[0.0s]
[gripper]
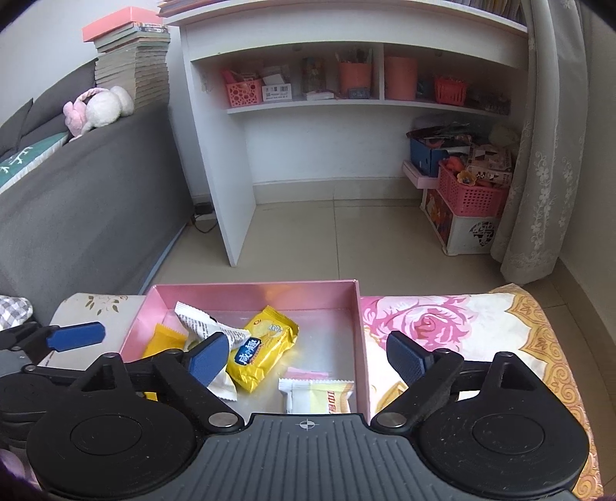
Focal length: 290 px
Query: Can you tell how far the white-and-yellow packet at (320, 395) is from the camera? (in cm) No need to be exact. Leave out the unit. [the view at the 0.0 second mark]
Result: 21
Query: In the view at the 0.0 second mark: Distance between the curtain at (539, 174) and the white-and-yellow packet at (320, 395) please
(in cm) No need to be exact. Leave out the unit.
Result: 68
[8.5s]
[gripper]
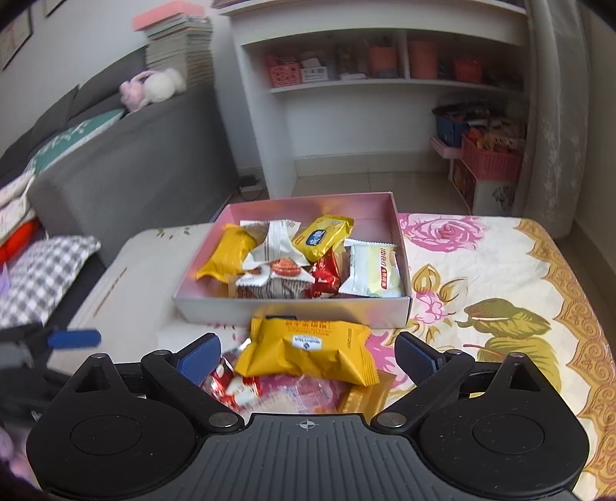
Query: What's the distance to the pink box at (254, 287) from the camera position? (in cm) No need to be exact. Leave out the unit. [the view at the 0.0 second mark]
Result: 32
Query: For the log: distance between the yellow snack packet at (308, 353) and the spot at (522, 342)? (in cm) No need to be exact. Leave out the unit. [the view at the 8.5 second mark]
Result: 22
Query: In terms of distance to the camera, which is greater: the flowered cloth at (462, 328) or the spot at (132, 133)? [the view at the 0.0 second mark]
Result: spot at (132, 133)
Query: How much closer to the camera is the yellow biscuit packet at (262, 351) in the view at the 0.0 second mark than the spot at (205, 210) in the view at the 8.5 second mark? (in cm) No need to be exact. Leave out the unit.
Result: 69
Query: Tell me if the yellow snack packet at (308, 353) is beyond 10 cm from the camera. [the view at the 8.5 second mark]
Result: Yes.
